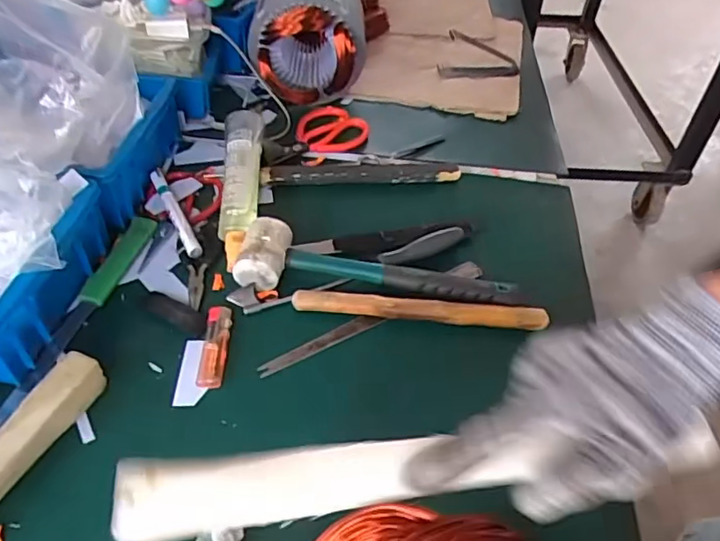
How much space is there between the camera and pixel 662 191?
5.618ft

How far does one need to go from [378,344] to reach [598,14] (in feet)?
7.02

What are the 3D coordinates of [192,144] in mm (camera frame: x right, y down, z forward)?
(-215, -161, 744)

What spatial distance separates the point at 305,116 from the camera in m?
0.78

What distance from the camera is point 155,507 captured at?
0.28 metres

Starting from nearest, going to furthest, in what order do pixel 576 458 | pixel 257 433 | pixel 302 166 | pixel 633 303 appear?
pixel 576 458, pixel 257 433, pixel 302 166, pixel 633 303

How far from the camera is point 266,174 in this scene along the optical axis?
0.70 meters

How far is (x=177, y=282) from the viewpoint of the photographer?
600mm

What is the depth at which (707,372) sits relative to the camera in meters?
0.29

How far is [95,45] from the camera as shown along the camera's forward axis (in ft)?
2.02

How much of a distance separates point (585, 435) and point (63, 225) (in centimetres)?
48.1

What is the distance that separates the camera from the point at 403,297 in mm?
583

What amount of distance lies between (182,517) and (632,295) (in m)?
1.66

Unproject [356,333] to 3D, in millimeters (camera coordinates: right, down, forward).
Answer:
(-3, 61, 558)

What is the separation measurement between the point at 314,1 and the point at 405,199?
0.896 feet

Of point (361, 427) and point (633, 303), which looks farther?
point (633, 303)

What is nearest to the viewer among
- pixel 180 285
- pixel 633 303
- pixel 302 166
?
pixel 180 285

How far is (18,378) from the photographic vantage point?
50.3cm

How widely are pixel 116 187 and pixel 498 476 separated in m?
0.49

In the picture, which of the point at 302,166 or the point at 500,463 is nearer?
the point at 500,463

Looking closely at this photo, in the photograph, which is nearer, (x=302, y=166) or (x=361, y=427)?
(x=361, y=427)

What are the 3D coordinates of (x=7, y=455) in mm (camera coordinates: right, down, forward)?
(-266, 139, 437)

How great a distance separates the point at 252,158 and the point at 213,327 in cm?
22.5
